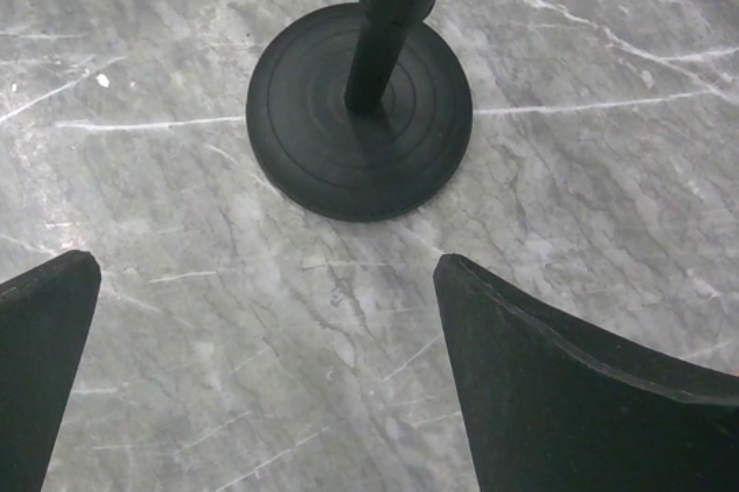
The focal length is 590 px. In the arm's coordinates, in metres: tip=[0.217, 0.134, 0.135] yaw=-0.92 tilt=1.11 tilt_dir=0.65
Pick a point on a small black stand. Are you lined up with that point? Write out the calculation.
Small black stand: pixel (359, 111)
Where the gripper would land if it went straight down: (276, 302)
Gap right in the image ~ 0.039 m
Gap up in the image ~ 0.086 m
Image right, in the arm's axes = (cos(yaw), sin(yaw)) = (cos(-0.92), sin(-0.92)) = (0.606, -0.796)
Image up, in the arm's axes = (-sin(yaw), cos(yaw)) = (0.796, 0.606)
Move = gap right * image right + gap up * image up = 0.039 * (0.606, -0.796) + 0.086 * (0.796, 0.606) = (0.092, 0.021) m
Goal = tip + move = (0.217, 0.134) + (0.092, 0.021) = (0.309, 0.155) m
Length of the move = sqrt(0.092**2 + 0.021**2) = 0.094 m
Lined up (within 0.02 m)? 0.094 >= 0.02, so no
